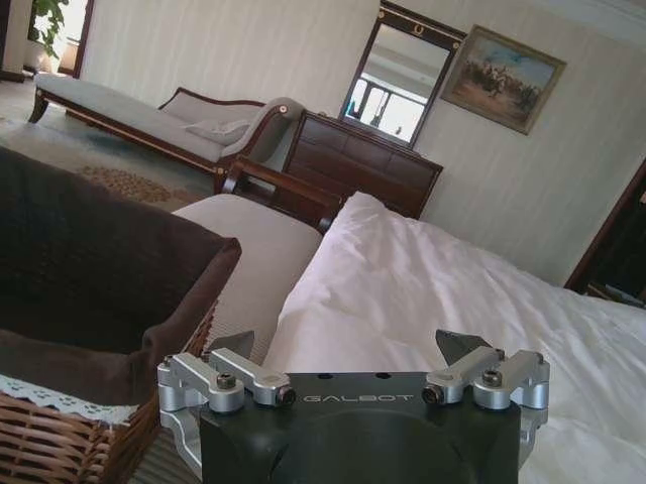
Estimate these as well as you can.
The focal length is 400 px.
Query: The surface at (265, 178) vs the surface at (485, 320): is the first one farther from the camera? Format: JSON
Result: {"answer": true}
Query: Could you tell me how far apart the duvet at (454, 304) and the basket at (50, 444) really are (m)? Format: JSON
Result: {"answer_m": 0.69}
Query: From the camera, how far is the basket at (50, 444) (m)? Format: JSON
Result: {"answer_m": 0.29}
Query: Am I right that the surface at (398, 154) is closer to the camera than the duvet at (454, 304), or not? Format: JSON
Result: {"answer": false}
Query: Relative to the camera, is the surface at (597, 341) farther off than the surface at (38, 80)? Format: JSON
Result: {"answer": false}
Query: If I'm looking through this camera, how far away is the surface at (521, 114) (m)? Format: JSON
Result: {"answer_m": 3.30}
